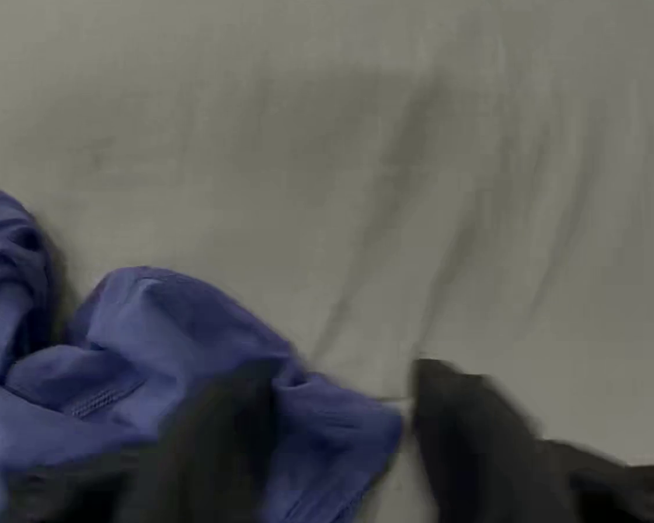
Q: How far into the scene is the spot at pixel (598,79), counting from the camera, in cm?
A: roughly 12.9 cm
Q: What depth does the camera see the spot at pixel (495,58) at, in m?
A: roughly 0.130 m
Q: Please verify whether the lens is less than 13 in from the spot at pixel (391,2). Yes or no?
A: yes
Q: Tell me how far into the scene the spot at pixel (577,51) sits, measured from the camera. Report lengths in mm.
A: roughly 134 mm
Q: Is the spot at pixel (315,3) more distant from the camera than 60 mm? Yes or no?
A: yes
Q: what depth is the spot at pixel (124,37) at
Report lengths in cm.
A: roughly 13.6 cm
